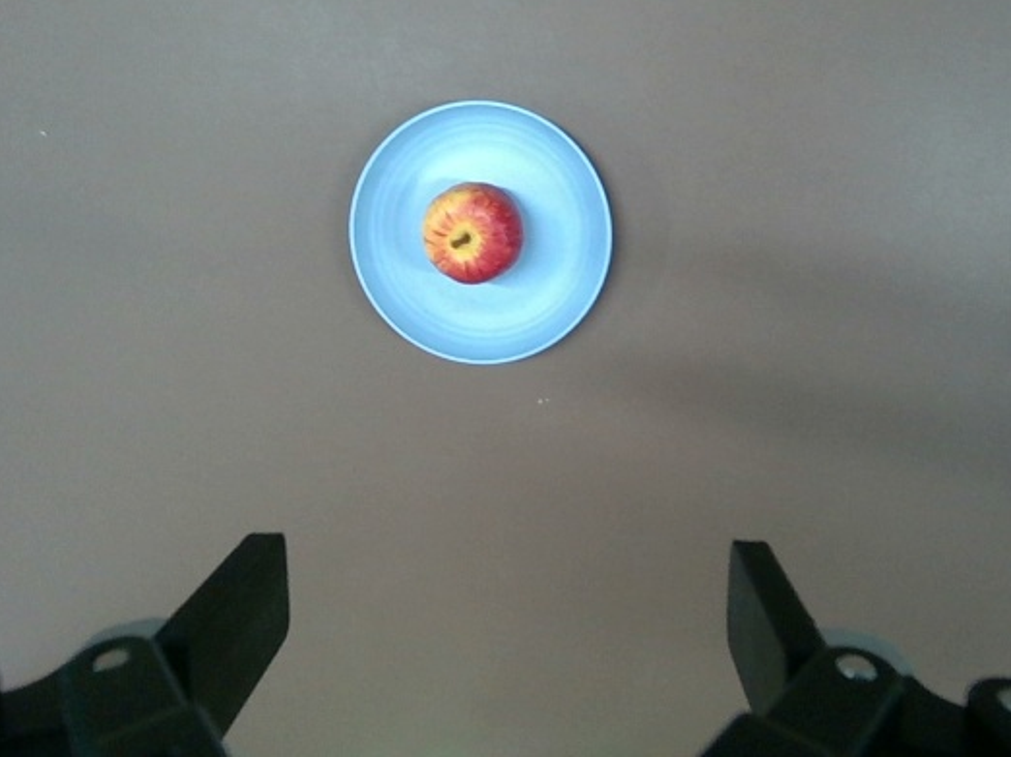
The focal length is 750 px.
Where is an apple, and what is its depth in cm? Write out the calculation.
Pixel: (469, 229)
Opposite edges: (472, 182), (472, 283)
Span in the image = 283 - 182 = 101 px
Actual span: about 7.2 cm
Depth = focal length * actual span / span in the image = 750 * 7.2 / 101 = 53.5 cm
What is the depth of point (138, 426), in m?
0.65
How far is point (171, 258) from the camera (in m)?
0.62
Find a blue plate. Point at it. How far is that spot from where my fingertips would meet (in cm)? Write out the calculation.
Where the fingertips would meet: at (509, 584), depth: about 16.4 cm
Blue plate: at (504, 320), depth: about 59.6 cm
Ahead = object depth - fingertip depth = 59.6 - 16.4 = 43.2 cm
Right of the fingertips: about -3.1 cm
Down from the fingertips: about -4.7 cm
Total distance = sqrt(ahead^2 + right^2 + down^2) = sqrt(43.2^2 + (-3.1)^2 + (-4.7)^2) = 43.6 cm
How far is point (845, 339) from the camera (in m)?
0.59
